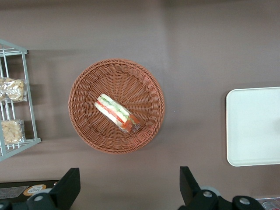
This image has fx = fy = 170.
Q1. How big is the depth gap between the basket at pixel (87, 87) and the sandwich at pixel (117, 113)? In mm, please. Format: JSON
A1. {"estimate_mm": 74}

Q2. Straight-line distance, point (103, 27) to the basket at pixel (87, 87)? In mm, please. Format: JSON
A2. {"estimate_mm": 204}

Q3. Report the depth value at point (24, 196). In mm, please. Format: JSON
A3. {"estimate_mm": 501}

